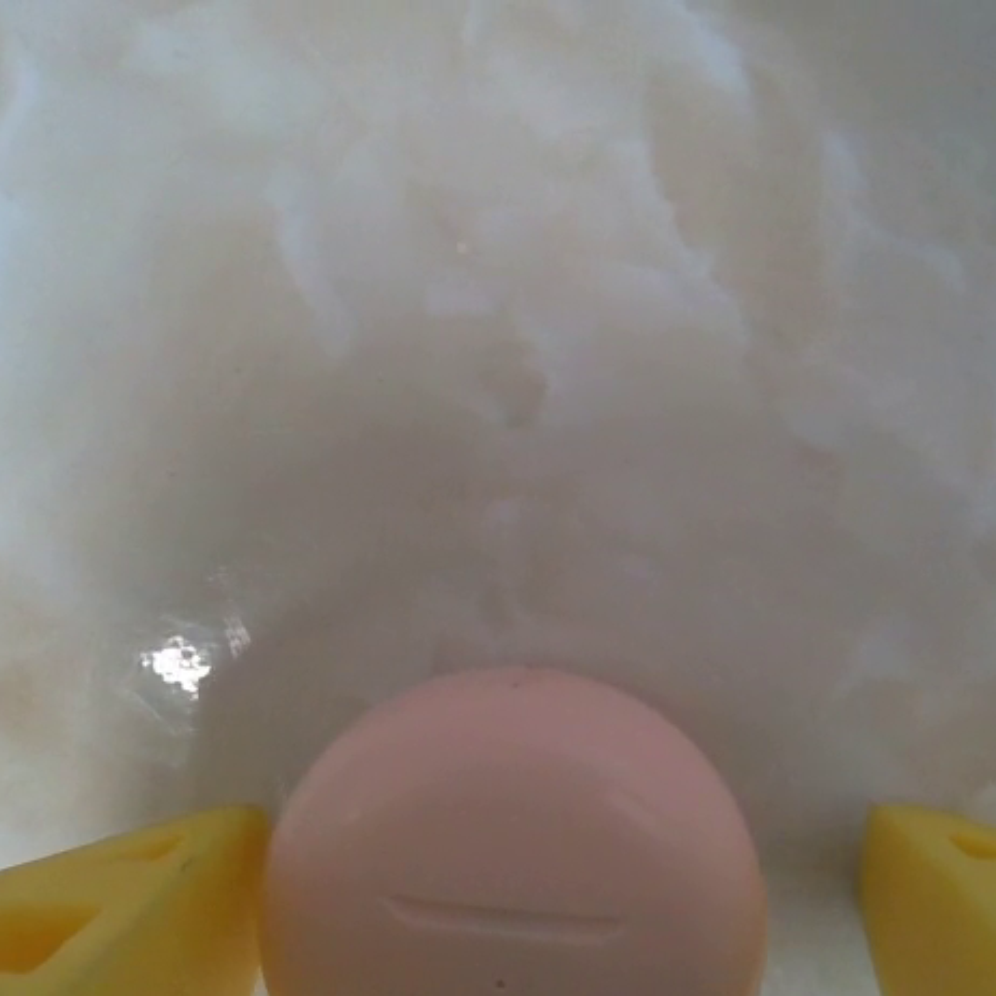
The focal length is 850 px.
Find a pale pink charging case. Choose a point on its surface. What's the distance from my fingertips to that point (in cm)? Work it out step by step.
Where the fingertips would meet: pixel (566, 846), depth ≈ 9.3 cm
Pale pink charging case: pixel (509, 856), depth ≈ 7.4 cm
Ahead = object depth - fingertip depth = 7.4 - 9.3 = -1.9 cm
Right of the fingertips ≈ -0.5 cm
Down from the fingertips ≈ -0.6 cm
Straight-line distance = √(ahead² + right² + down²) = √((-1.9)² + (-0.5)² + (-0.6)²) = 2.1 cm
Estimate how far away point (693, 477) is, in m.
0.089
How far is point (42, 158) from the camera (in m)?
0.088
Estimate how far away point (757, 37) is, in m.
0.084
